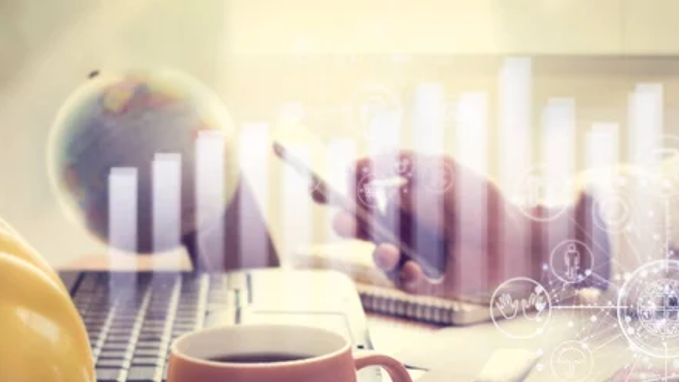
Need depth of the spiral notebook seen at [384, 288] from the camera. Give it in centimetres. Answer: 98 cm
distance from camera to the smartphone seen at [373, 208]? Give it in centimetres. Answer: 88 cm
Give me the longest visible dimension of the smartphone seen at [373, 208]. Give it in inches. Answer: 5 in
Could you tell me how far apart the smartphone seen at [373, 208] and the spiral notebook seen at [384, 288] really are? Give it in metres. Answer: 0.11 m
